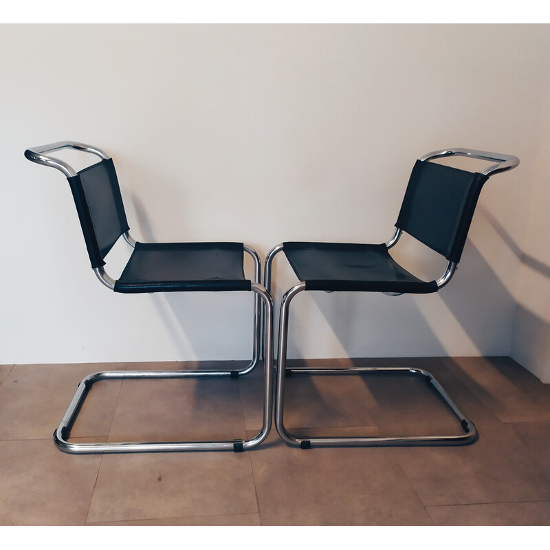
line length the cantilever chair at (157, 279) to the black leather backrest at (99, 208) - 0.25 metres
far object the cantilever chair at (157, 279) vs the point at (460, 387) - the point at (460, 387)
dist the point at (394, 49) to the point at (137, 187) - 0.89 metres
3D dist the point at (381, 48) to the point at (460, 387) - 1.10 metres
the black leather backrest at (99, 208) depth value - 2.20 metres
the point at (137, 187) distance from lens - 2.52 metres
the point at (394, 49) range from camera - 2.46 metres
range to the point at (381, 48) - 2.45 metres
